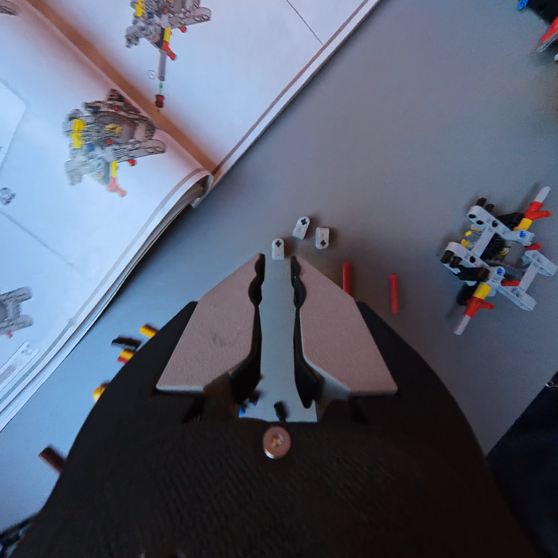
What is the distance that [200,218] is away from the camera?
0.164 metres

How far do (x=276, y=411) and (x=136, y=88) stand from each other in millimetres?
240

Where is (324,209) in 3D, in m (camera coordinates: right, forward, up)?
(0.034, 0.175, 0.051)

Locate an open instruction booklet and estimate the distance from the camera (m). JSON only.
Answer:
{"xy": [90, 150], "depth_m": 0.119}

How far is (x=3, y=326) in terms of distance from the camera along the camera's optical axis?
0.151 meters

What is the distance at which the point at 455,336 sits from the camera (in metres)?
0.199

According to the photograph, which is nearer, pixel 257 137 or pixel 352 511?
pixel 352 511

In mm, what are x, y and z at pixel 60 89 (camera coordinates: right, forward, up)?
(-105, 113, 91)

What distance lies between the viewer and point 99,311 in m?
0.155

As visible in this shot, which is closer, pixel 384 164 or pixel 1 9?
pixel 1 9

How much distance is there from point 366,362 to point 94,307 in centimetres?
16.2

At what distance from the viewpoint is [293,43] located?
15.5 cm

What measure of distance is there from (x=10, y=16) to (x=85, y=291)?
0.442ft

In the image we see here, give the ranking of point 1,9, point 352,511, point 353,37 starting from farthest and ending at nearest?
point 353,37 → point 1,9 → point 352,511

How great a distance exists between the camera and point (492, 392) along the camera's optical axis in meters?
0.210

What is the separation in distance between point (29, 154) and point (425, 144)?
0.821ft

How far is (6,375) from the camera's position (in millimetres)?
154

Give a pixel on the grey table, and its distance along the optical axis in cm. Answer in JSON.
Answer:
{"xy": [392, 135], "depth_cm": 17.5}

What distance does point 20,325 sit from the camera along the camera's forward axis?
151 mm
